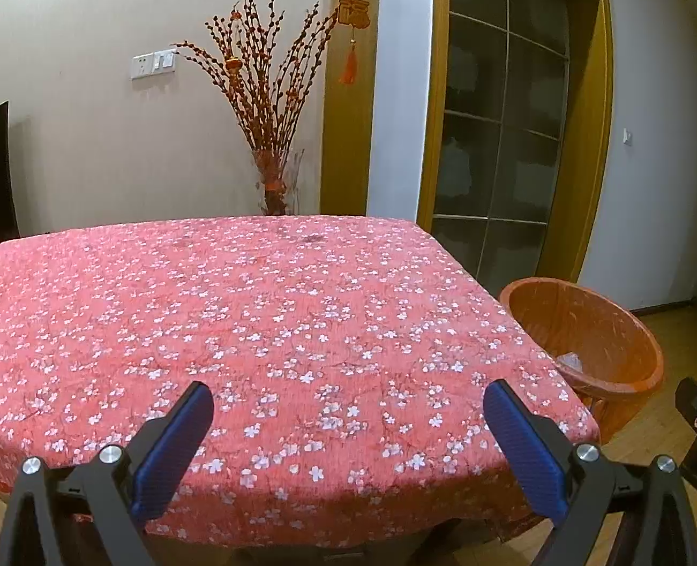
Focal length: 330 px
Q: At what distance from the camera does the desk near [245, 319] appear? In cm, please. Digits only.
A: 32.3
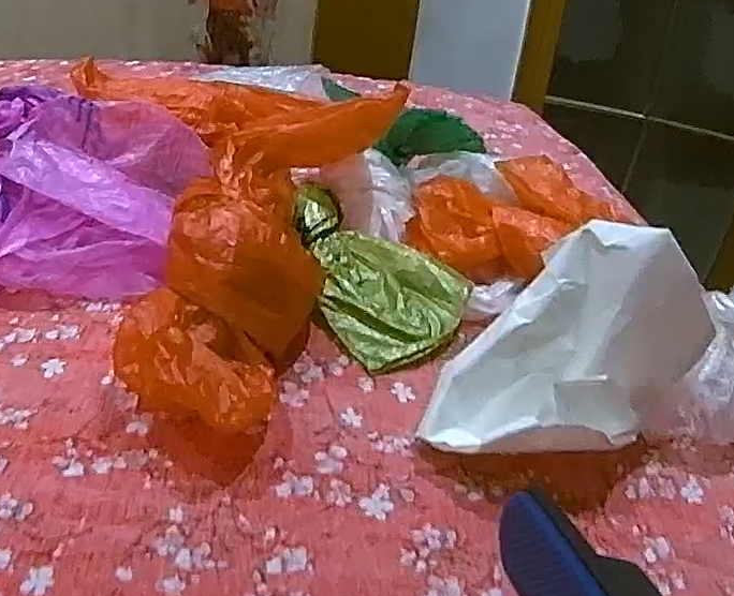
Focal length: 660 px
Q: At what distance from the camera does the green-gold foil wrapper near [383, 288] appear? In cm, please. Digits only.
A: 28.5
